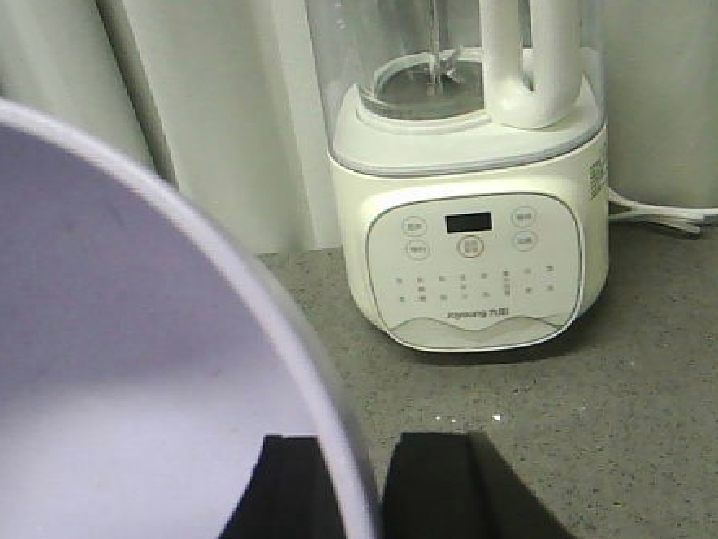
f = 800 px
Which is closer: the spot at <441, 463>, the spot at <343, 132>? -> the spot at <441, 463>
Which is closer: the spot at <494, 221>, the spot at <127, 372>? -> the spot at <127, 372>
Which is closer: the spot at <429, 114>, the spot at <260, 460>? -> the spot at <260, 460>
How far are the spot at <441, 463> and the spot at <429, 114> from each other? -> 0.477 metres
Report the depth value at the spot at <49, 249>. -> 0.142 metres
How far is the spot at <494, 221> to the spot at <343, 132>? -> 0.131 metres
